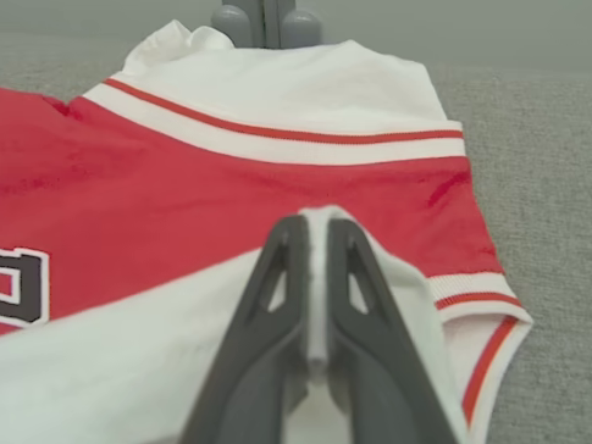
[request] For the white sleeve at column 28, row 397 and the surface at column 548, row 51, which is farther from the camera?
[reply] the surface at column 548, row 51
[request] What is the distance between the surface at column 16, row 23 and the surface at column 415, row 101, measured point to point?
[reply] about 22.4 inches
[request] camera to the surface at column 388, row 400 distance pls
[reply] about 2.8 inches
[request] In three-dimensional space, how far apart are the surface at column 388, row 400 and the white sleeve at column 28, row 397?
[reply] about 3.0 inches
[request] Give the range difference of the surface at column 377, row 88 relative to the surface at column 563, row 439.
[reply] about 2.8 inches
[request] what's the real distance the surface at column 563, row 439 to the surface at column 377, row 88
[reply] about 5.4 inches
[request] In this picture, how far from the camera is the surface at column 488, row 59?
[reply] about 23.5 inches
